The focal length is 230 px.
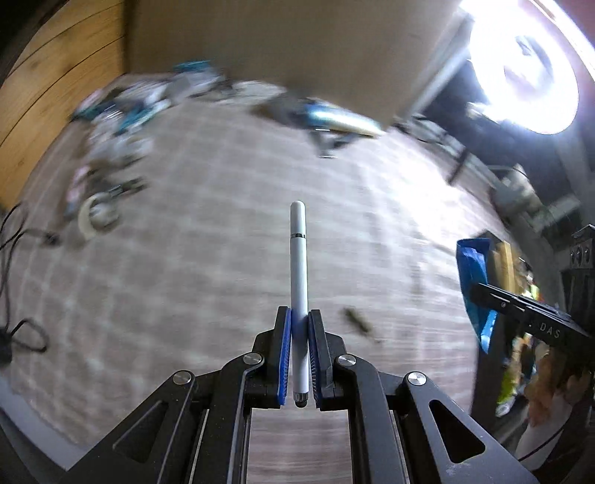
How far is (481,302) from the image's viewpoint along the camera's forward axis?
15.0 centimetres

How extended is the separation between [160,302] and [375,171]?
1.067 ft

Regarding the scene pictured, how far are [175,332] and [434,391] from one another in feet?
0.621

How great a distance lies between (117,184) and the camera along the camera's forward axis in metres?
0.192

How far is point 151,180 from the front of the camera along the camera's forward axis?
0.683 feet

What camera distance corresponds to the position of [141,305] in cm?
16.5

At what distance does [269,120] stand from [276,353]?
31.9cm

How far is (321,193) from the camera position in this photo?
268 mm

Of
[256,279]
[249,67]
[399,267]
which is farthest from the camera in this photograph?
[249,67]

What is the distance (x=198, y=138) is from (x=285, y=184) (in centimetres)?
13.1

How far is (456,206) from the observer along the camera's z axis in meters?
0.372

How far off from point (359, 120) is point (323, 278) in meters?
0.275

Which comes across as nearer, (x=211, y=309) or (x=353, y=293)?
(x=211, y=309)

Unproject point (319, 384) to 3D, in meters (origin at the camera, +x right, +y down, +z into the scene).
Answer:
(0.007, 0.042, 0.064)

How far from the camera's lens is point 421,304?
0.255 metres

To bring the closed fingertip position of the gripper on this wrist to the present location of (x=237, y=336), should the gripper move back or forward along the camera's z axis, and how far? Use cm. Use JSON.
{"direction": "forward", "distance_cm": 5.3}

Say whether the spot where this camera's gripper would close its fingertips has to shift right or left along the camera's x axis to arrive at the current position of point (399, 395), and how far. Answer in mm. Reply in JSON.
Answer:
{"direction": "right", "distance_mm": 32}

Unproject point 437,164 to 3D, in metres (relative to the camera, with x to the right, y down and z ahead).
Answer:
(0.311, -0.194, 0.411)

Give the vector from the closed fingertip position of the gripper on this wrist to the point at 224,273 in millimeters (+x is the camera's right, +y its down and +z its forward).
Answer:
(-66, -15, 70)

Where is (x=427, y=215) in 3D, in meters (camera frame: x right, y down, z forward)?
(0.207, -0.058, 0.322)

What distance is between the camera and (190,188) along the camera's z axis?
0.220m

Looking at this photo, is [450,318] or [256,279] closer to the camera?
[256,279]

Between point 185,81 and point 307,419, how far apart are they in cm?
44.2

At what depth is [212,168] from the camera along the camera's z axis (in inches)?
9.30

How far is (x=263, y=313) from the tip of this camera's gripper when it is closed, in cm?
7.7

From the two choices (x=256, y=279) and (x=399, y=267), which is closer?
(x=256, y=279)

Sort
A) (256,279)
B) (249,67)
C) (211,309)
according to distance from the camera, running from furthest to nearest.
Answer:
(249,67)
(256,279)
(211,309)
